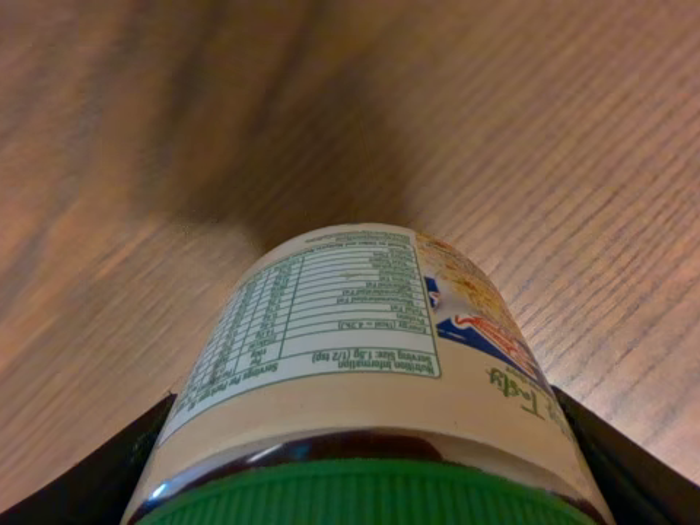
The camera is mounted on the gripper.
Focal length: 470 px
The distance from the camera to pixel 544,118 is 0.14 metres.
The z-distance from the camera to pixel 659,231 is 0.15 metres.
The camera's distance to pixel 460,210 comes out to 0.15 metres.
The distance between the lens and pixel 83,40 is 0.14 metres.
The z-distance from the camera to pixel 646,193 is 0.15 metres.
In camera coordinates, pixel 76,317 has a depth of 0.15 metres.
Pixel 620,244 appears at a camera distance of 0.15 metres.
